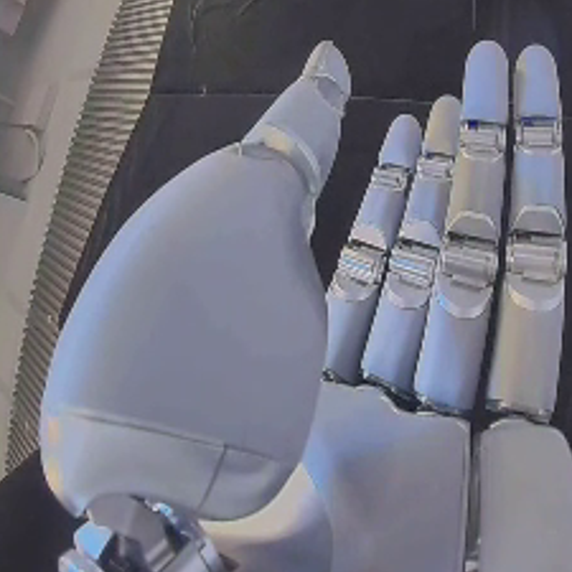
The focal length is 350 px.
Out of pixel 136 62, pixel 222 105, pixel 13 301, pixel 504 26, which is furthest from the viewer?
pixel 13 301

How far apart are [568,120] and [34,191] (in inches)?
78.65

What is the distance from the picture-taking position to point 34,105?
140.0 centimetres

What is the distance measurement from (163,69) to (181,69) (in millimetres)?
96

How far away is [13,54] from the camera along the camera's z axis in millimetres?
1359

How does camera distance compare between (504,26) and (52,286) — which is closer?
(504,26)

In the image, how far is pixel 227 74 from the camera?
0.890 m

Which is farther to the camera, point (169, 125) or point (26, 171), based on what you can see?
point (26, 171)

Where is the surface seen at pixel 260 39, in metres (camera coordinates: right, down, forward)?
(-0.073, -0.540, 0.843)

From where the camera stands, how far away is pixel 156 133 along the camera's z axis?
1.011 metres

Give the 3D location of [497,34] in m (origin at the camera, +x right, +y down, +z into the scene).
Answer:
(0.448, -0.395, 0.553)

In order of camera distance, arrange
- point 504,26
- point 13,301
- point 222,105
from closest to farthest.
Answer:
point 504,26 < point 222,105 < point 13,301

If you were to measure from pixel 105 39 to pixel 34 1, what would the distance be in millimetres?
667

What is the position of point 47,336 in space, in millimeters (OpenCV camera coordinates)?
(-962, 212, 1235)

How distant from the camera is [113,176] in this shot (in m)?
1.097

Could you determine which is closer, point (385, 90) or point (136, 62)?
point (385, 90)

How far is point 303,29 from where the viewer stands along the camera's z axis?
2.559 feet

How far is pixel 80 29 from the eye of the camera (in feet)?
4.503

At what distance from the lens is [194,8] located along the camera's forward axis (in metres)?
0.991

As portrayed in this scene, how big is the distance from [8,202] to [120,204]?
3.203 ft

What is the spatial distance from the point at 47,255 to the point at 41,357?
1.155 feet

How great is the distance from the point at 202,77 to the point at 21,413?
142.1 cm

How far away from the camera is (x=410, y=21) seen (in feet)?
2.118
